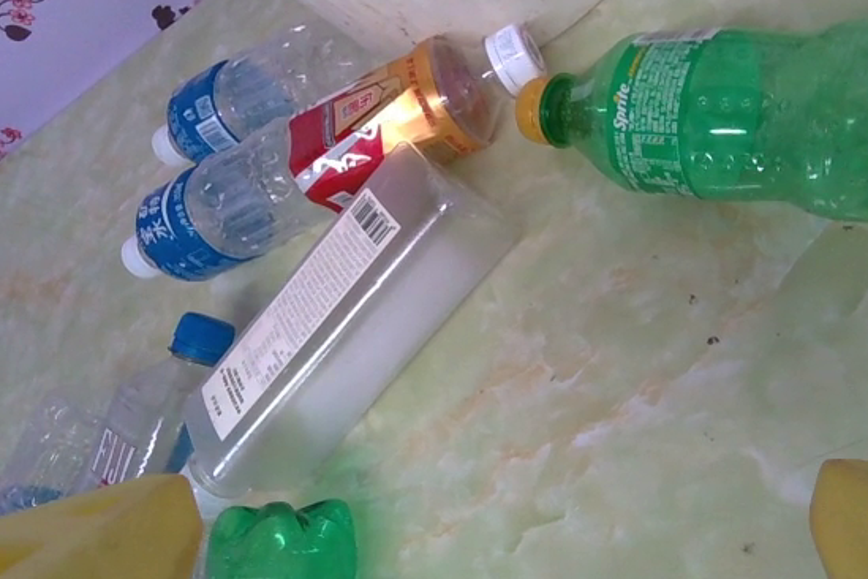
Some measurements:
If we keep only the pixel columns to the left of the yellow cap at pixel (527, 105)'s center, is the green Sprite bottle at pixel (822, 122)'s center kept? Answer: No.
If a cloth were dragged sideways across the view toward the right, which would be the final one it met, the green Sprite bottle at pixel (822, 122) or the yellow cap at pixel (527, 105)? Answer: The green Sprite bottle.
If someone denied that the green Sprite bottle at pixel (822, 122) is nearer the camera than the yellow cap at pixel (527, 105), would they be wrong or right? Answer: Wrong.
